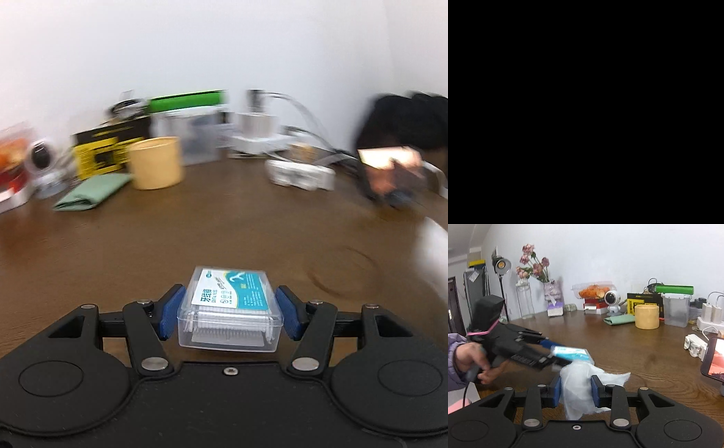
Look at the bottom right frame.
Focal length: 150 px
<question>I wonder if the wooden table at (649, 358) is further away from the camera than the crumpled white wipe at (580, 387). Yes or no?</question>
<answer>Yes</answer>
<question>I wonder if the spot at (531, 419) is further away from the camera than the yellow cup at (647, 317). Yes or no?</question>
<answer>No</answer>
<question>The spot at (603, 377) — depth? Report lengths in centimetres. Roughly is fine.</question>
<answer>13 cm or so.</answer>
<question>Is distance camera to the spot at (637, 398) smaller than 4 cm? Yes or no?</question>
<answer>No</answer>
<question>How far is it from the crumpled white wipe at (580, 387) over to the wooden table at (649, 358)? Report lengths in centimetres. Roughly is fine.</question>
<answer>Close to 24 cm.</answer>
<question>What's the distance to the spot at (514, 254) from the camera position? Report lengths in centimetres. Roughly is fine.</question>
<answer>Approximately 153 cm.</answer>
